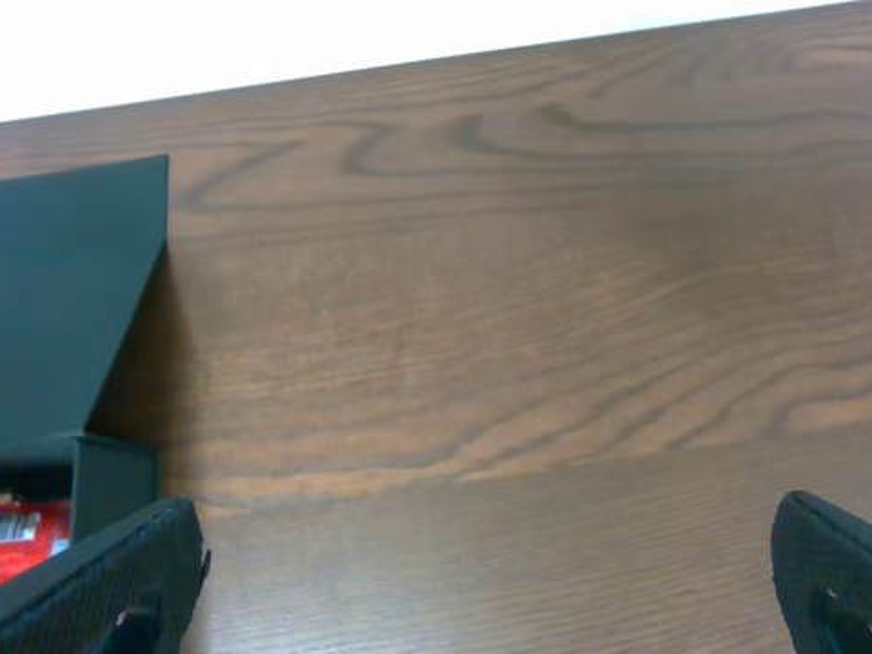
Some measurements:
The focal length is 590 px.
How far does the red packet sit from the gripper fingertips? Roughly is fine. Close to 39 centimetres.
